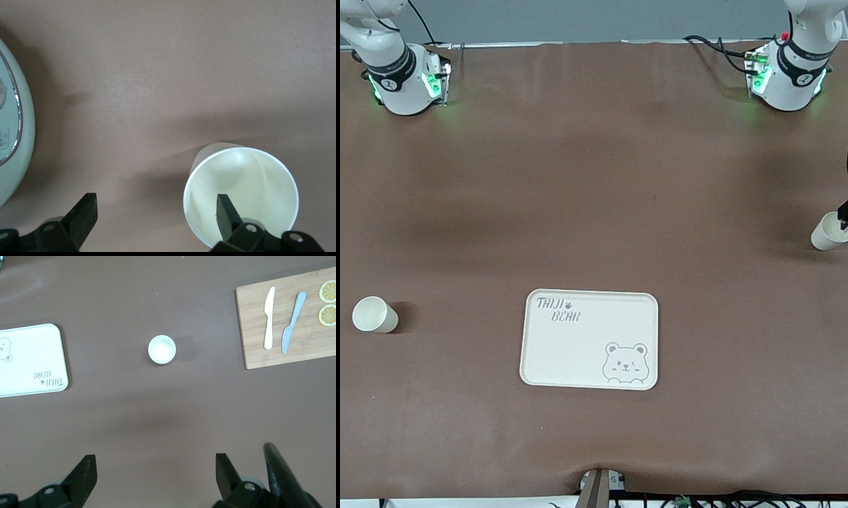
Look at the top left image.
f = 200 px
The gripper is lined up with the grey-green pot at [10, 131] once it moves 12 centimeters left and 6 centimeters up.
